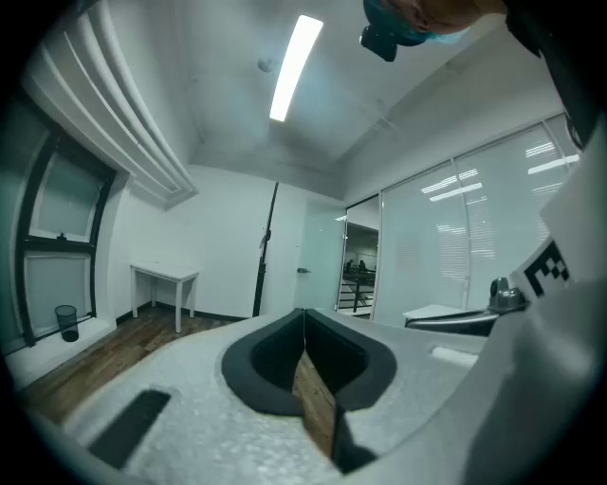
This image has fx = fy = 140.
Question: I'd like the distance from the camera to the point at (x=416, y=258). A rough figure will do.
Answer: The depth is 141 cm.

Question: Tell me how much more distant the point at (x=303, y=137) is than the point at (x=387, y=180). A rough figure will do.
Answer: It's 49 cm deeper.

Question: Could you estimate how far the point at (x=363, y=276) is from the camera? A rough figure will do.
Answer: Depth: 319 cm.

